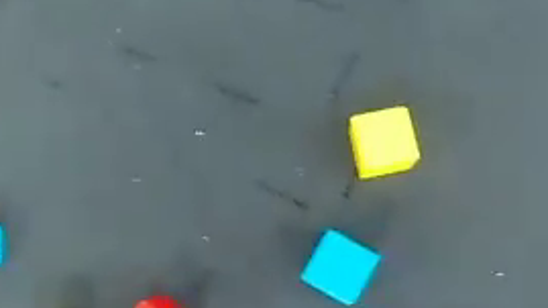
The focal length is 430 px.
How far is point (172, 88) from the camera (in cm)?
27.5
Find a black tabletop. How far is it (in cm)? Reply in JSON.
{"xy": [524, 25], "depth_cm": 27.0}
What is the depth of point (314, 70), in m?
0.271
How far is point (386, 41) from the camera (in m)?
0.272
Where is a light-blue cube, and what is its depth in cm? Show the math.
Location: (343, 266)
Edge pixels: (311, 251), (368, 284)
Span in pixels = √((368 − 311)² + (284 − 251)²) = 66 px
Actual span ≈ 3.4 cm
Depth = focal length × actual span / span in pixels = 430 × 3.4 / 66 = 22.2 cm
